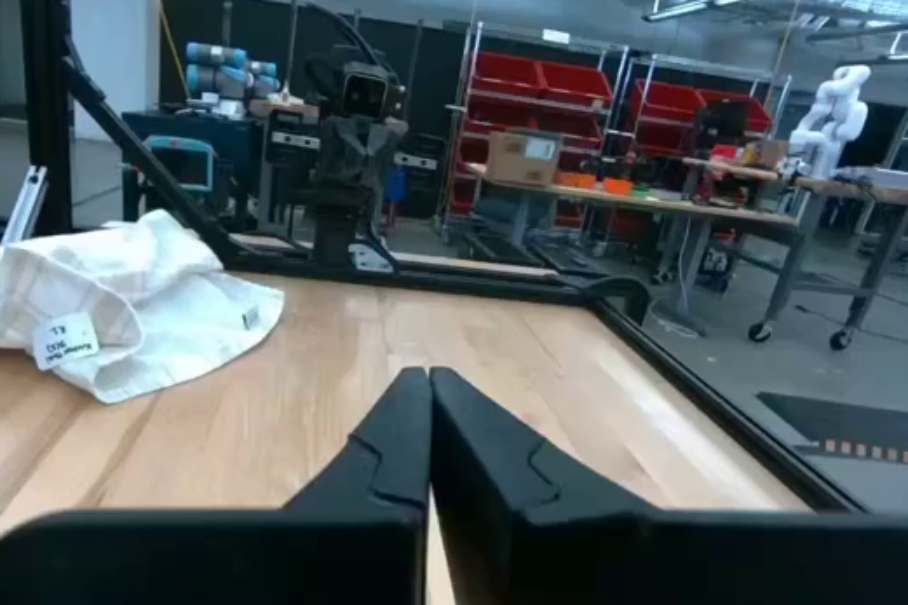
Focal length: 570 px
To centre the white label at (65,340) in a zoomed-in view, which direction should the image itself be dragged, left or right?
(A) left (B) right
(B)
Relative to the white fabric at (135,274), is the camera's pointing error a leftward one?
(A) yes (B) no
(B)
